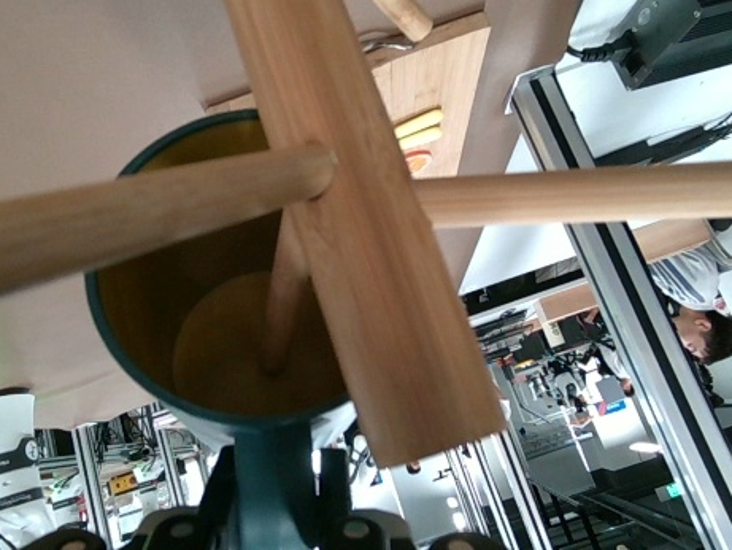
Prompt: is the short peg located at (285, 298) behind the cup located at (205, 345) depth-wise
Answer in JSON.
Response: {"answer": false}

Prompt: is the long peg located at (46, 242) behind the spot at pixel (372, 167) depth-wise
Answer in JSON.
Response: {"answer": false}

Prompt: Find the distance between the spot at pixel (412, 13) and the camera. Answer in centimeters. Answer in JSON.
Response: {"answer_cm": 20.2}

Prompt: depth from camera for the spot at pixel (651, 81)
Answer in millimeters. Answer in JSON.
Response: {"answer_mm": 633}

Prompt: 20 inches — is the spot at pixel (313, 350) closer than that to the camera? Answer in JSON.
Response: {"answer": true}

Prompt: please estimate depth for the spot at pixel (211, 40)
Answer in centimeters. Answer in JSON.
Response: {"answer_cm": 42.0}

